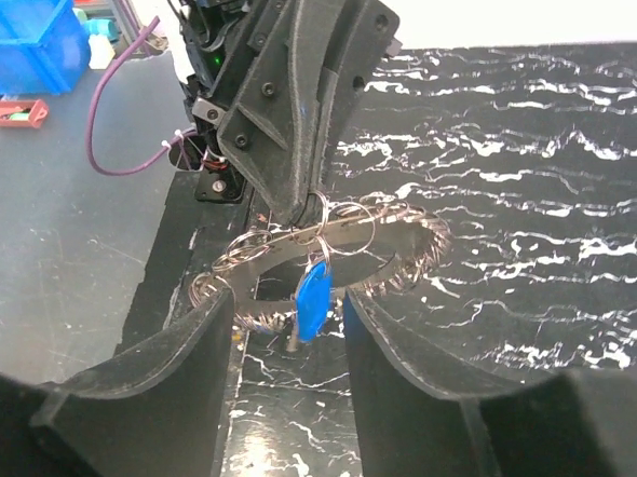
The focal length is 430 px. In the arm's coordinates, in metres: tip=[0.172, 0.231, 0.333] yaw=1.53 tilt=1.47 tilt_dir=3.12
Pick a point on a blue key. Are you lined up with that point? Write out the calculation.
Blue key: pixel (309, 292)
Going straight down, the gripper lands at: (323, 449)
Offset right in the image: about 0.005 m (as if seen from straight overhead; perspective puts the point's pixel left of the landing spot)
Offset up in the image: about 0.015 m
Image right, in the arm's axes = (cos(yaw), sin(yaw)) = (cos(1.53), sin(1.53)) = (0.041, 0.999)
Image up, in the arm's axes = (-sin(yaw), cos(yaw)) = (-0.999, 0.041)
Move = offset right * image right + offset up * image up = 0.005 * (0.041, 0.999) + 0.015 * (-0.999, 0.041) = (-0.015, 0.006) m
Target = tip + move = (0.172, 0.231) + (-0.015, 0.006) = (0.157, 0.237) m
Distance to move = sqrt((-0.015)^2 + 0.006^2) = 0.016 m
Lined up (within 0.02 m)? 0.016 < 0.02, so yes
